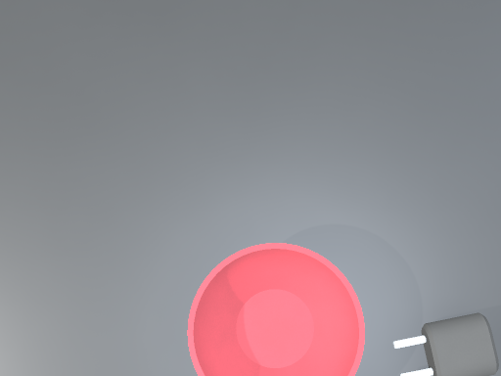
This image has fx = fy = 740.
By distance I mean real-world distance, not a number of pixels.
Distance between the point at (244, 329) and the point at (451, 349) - 12.0 centimetres
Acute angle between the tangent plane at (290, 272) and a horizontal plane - 45°
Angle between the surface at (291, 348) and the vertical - 90°
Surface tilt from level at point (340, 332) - 48°
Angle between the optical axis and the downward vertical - 7°
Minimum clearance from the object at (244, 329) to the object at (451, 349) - 2.7 centimetres
